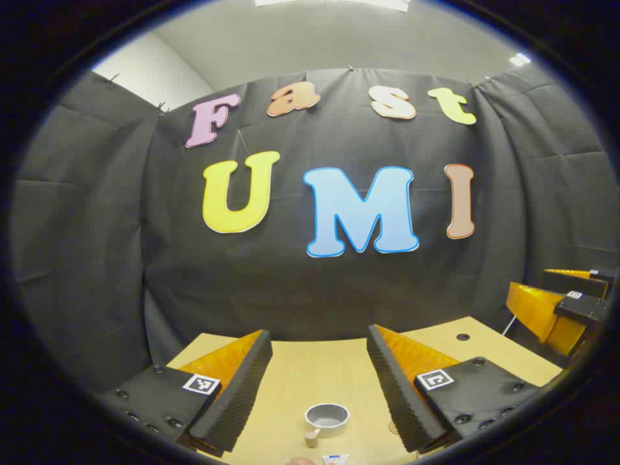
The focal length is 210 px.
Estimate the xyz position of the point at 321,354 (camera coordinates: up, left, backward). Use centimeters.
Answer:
(-46.3, -3.6, -57.0)

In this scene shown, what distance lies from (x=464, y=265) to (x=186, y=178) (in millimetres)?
1231

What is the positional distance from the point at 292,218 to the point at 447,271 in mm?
627

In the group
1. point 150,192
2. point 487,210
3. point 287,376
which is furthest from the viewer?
point 150,192

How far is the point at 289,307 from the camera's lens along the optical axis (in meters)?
0.674

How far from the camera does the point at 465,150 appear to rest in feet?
2.181

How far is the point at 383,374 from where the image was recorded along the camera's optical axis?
0.291 feet

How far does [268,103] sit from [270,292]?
36.10 inches

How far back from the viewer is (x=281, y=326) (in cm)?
67.6

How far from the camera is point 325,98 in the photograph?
0.728 metres

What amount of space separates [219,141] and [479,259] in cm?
125.3

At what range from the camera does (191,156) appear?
0.745m

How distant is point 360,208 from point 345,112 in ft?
1.586

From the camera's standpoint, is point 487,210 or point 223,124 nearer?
point 487,210

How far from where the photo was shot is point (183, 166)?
0.744 meters

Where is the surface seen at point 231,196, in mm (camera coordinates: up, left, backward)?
(151, 291, -710)

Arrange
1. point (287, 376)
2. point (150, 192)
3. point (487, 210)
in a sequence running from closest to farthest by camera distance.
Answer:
point (287, 376), point (487, 210), point (150, 192)

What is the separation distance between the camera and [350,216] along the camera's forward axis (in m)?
0.666

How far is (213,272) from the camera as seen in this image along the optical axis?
0.683 metres

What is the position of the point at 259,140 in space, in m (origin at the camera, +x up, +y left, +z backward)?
(0.416, 0.202, -0.725)

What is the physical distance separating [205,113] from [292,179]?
0.700 metres

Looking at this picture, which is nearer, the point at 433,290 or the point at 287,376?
the point at 287,376
